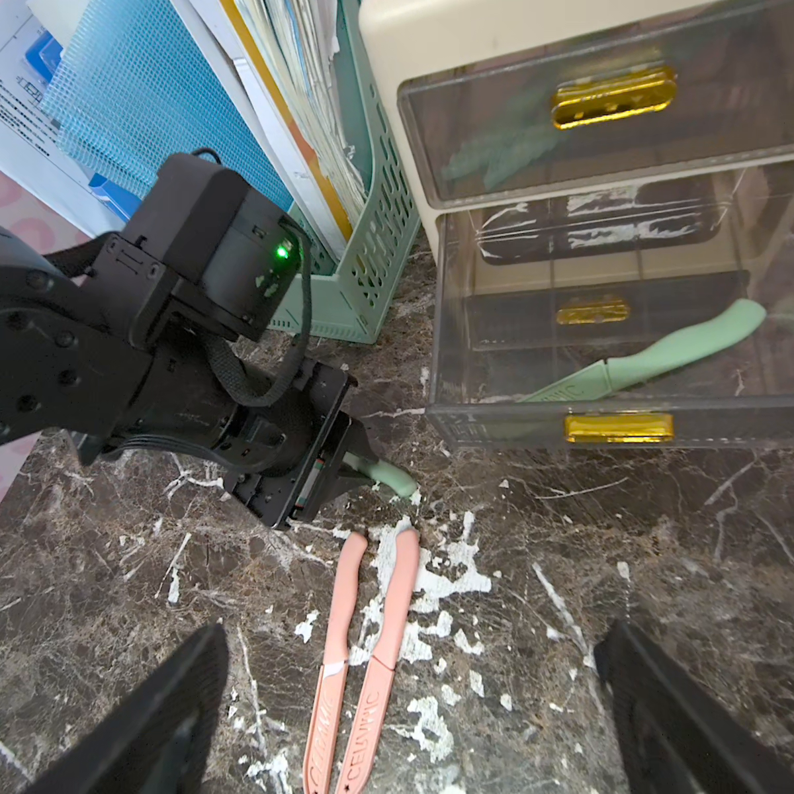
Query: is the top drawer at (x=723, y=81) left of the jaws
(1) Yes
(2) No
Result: 2
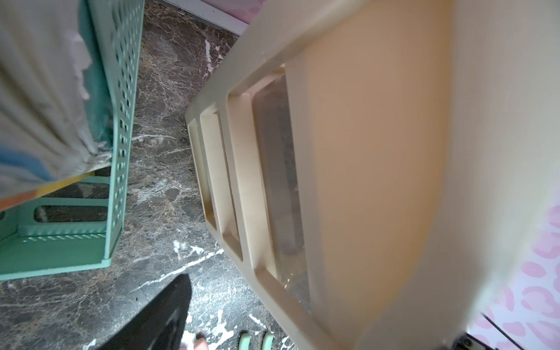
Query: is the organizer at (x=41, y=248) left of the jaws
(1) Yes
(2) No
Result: 1
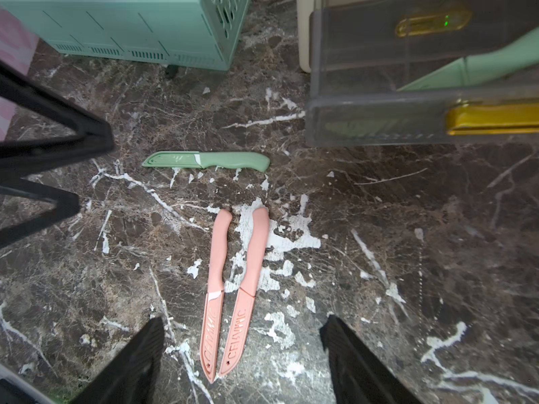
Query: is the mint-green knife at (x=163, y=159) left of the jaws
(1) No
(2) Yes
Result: 2
